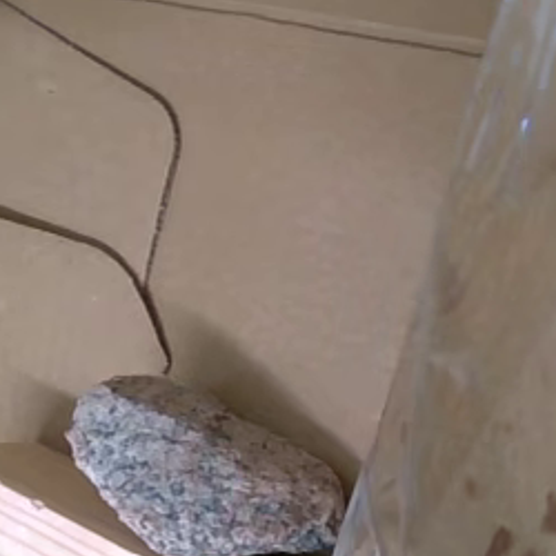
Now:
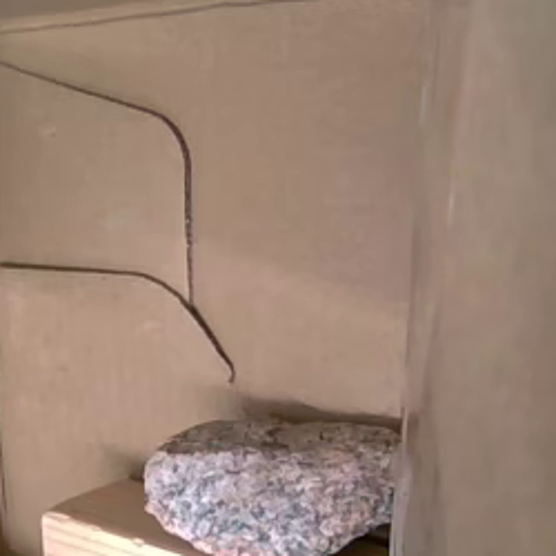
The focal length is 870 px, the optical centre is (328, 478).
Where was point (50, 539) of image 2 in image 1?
out of view
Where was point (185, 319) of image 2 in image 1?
[134, 300]
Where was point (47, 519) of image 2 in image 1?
out of view
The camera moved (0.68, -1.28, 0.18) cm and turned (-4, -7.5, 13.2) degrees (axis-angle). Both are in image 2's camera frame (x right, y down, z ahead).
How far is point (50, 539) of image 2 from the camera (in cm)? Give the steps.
Same point in image 1: out of view, so can't triangulate
Estimated depth ≈ 25.4 cm
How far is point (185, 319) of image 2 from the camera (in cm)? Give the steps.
Same point in image 1: (134, 300)
Lens distortion: small
Corrected for the turn = (134, 300) rotated by (4, 7.5, -13.2) degrees = (206, 277)
Parallax in y = 277 − 319 = -42 px
Pixels from centre = 277 − 478 = -201 px
Depth = (focal length × move down − pixels from centre × move ahead) / parallax = (870 × (-1.28) − (-201) × 0.18) / (-42) = (-1113.6 − (-36.18)) / (-42) = -1077.42 / (-42) = 25.7 cm
